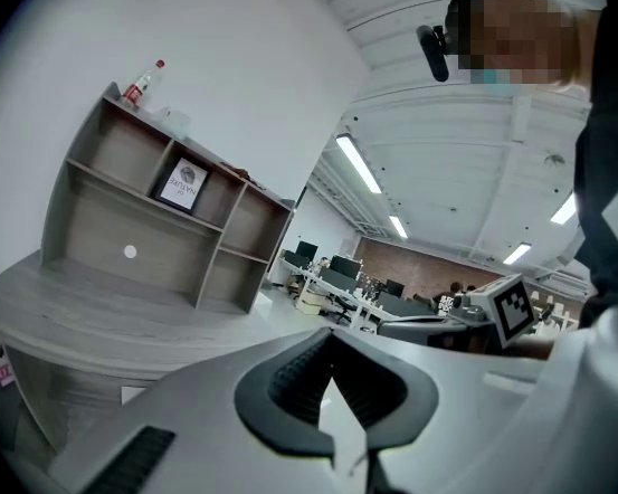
If I'm looking through this camera, how far away is the spot at (x=209, y=129)?
A) 0.58 m
B) 0.38 m
Answer:
A) 0.58 m
Compared with the spot at (x=457, y=200), is the spot at (x=295, y=257) farther from the camera?
A) No
B) Yes
Answer:
B) Yes
Let me know the depth of the spot at (x=188, y=256).
A) 1.37 m
B) 0.96 m
C) 0.47 m
D) 0.67 m
Answer:
D) 0.67 m
